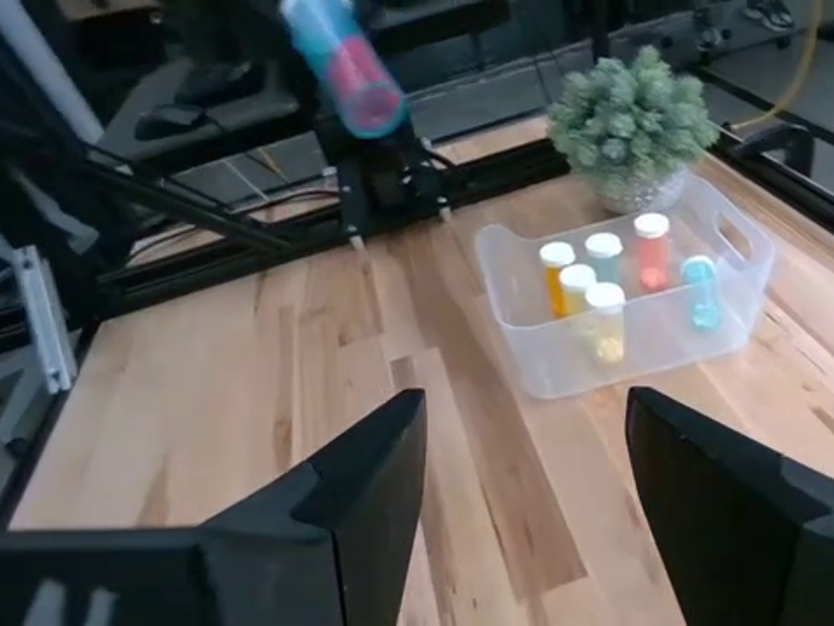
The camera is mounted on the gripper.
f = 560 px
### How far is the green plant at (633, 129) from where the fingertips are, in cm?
43.9 centimetres.

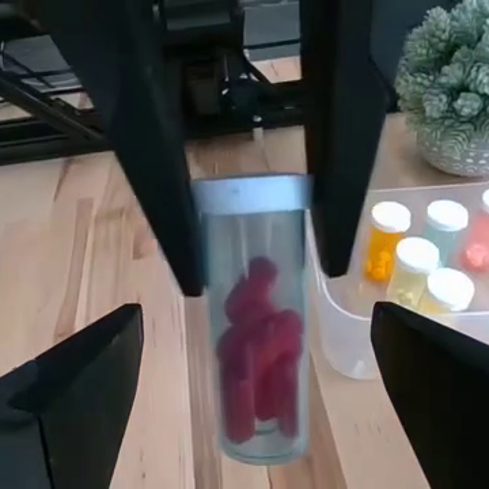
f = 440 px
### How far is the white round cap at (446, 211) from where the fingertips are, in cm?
24.6 centimetres.

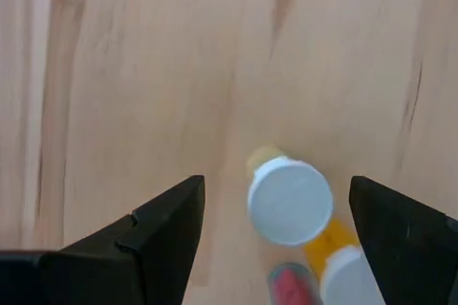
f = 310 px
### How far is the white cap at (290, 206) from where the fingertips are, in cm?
1.2 centimetres.

